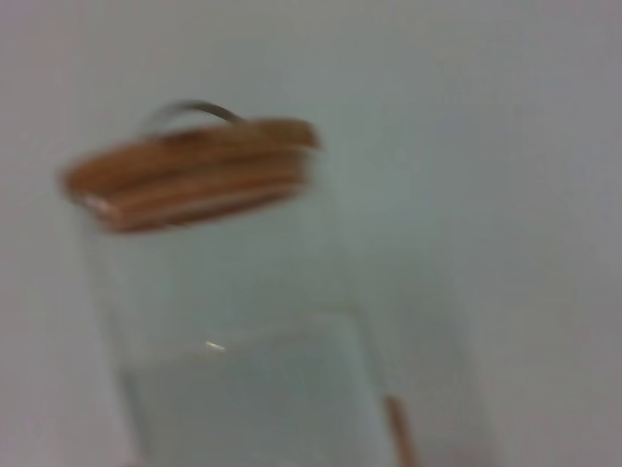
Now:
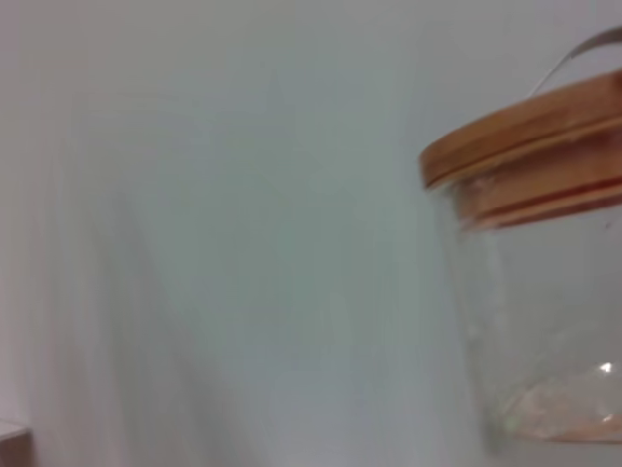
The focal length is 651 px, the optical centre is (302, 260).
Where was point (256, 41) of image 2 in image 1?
out of view
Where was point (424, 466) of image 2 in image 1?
[105, 445]
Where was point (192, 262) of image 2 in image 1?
out of view
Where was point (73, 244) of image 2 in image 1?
out of view
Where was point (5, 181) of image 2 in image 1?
out of view
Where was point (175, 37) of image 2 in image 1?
out of view
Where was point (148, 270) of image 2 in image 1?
out of view
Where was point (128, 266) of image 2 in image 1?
out of view
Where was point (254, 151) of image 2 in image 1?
out of view
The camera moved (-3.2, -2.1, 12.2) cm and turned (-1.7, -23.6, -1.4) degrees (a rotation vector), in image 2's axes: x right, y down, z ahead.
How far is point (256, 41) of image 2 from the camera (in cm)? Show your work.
In image 1: out of view, so can't triangulate
Estimated depth ≈ 76.0 cm
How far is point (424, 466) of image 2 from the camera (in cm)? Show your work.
In image 1: (105, 445)
Lens distortion: small
Corrected for the turn = (105, 445) rotated by (1.7, 23.6, 1.4) degrees = (376, 416)
Shift in y = 416 - 466 = -50 px
Pixels from centre = 416 - 260 = 156 px
Depth = (focal length × move down - pixels from centre × move ahead) / shift = (651 × (-2.1) - 156 × 12.2) / (-50) = (-1367.1 - 1903.2) / (-50) = -3270.3 / (-50) = 65.4 cm
